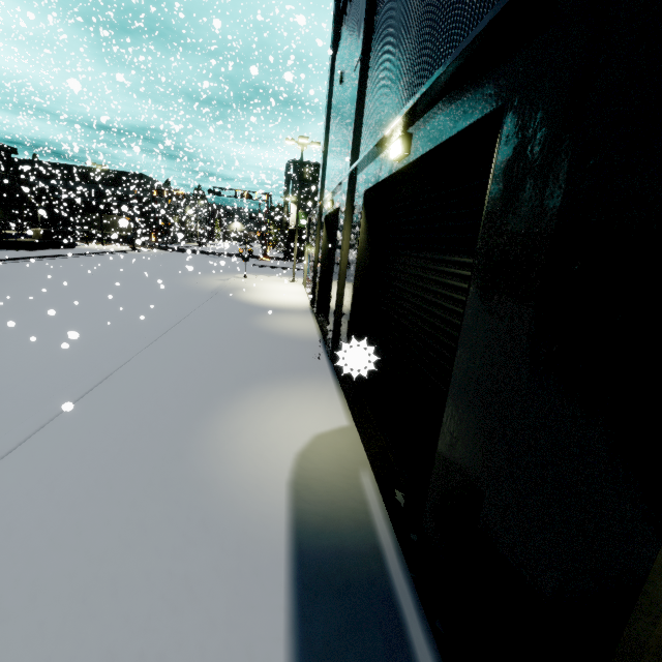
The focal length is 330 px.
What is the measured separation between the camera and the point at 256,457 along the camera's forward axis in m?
4.91

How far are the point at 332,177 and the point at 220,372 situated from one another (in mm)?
9090

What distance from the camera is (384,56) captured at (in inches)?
248

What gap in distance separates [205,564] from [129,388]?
4.50 m

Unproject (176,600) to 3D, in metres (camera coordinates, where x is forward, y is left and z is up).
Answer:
(2.92, 1.37, -2.38)

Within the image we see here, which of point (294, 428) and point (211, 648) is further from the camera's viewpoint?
point (294, 428)

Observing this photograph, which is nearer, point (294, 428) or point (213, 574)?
point (213, 574)

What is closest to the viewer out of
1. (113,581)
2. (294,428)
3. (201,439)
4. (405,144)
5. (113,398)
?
(113,581)

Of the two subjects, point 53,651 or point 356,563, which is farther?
point 356,563

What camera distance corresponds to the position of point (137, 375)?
283 inches

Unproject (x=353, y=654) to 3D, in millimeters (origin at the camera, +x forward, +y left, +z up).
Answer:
(2664, -179, -2602)

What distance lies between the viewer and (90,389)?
637cm

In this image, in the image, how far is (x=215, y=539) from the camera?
3539 mm

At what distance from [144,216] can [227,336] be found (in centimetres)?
5400

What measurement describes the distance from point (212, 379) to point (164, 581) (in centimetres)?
466

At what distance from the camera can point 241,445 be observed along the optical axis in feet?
17.0

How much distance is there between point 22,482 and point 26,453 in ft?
2.10

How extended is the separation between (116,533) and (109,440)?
1.90 m

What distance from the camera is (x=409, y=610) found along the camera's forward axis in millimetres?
3025

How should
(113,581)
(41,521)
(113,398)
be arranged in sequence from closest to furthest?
(113,581)
(41,521)
(113,398)

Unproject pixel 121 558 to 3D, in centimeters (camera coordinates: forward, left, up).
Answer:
(324, 205, -223)

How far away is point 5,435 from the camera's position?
15.7ft

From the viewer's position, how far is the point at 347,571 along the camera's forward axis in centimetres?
333
